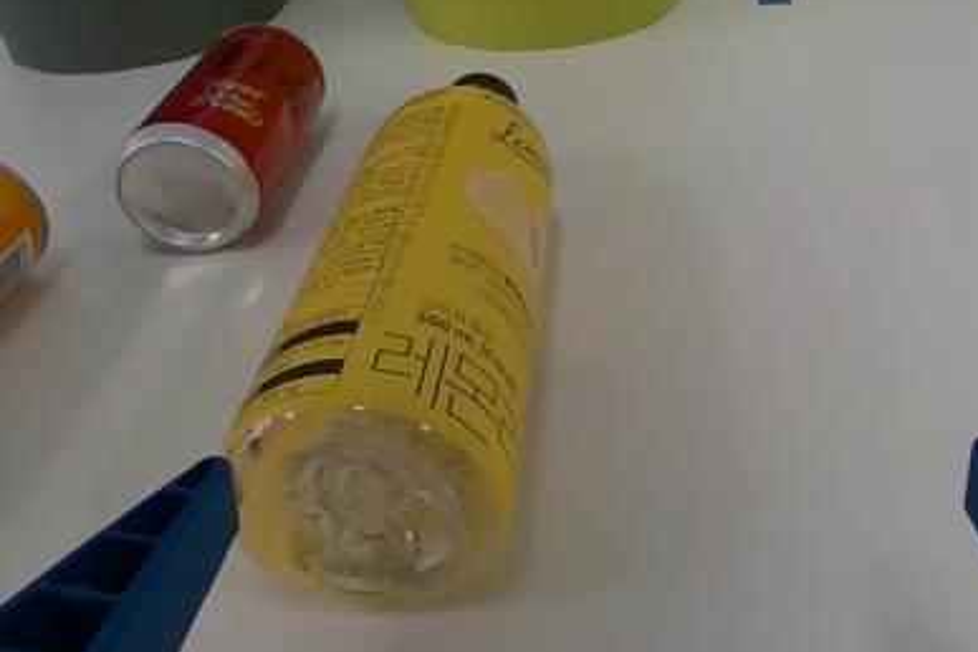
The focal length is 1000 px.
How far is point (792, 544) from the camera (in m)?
0.238
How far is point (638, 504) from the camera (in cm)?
25.2
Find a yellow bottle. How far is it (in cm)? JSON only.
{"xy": [420, 342], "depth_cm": 21.5}
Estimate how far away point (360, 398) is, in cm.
20.0
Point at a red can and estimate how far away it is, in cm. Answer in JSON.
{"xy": [223, 132], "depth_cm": 35.8}
